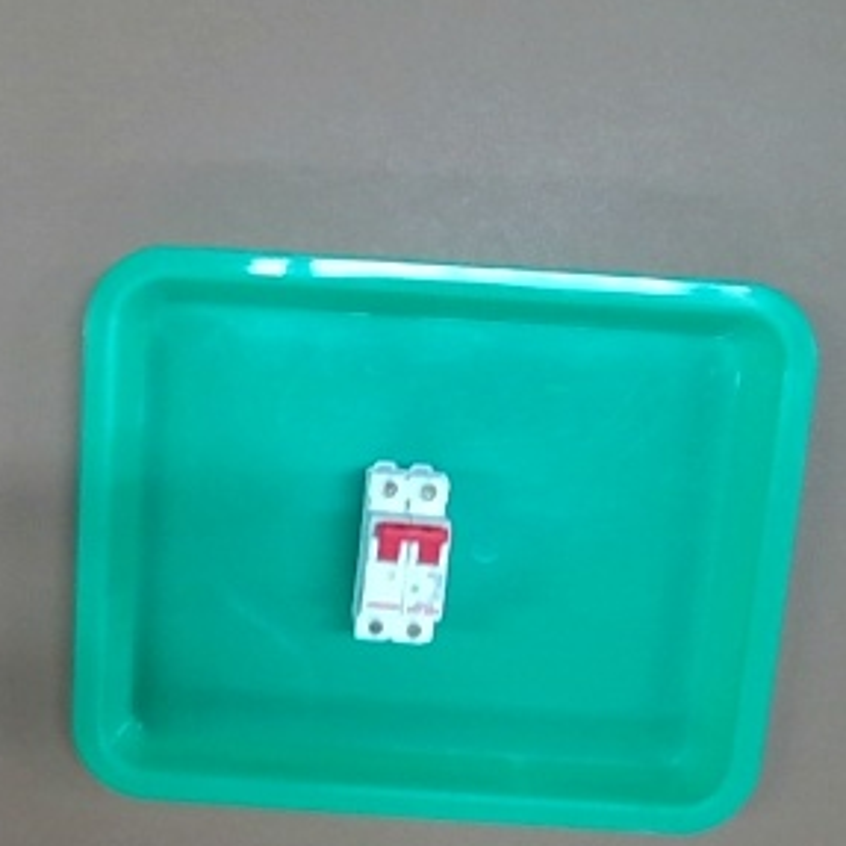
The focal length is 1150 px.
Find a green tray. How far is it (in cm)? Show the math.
Position in the image: (611, 420)
Edge pixels: (80, 517), (789, 563)
Apparent size = √((789 − 80)² + (563 − 517)²) = 710 px
Physical size ≈ 33.3 cm
Depth = focal length × physical size ÷ apparent size = 1150 × 33.3 ÷ 710 = 53.9 cm
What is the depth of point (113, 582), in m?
0.55
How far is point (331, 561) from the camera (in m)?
0.56
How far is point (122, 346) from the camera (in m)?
0.53
